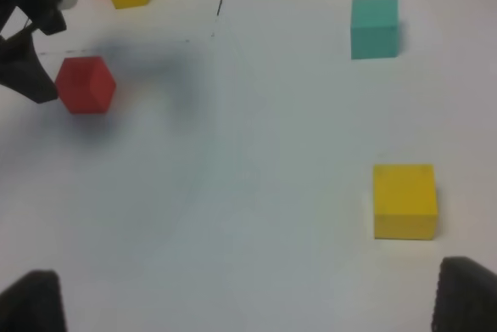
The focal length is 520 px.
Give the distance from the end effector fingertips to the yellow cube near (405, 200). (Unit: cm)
24.3 cm.
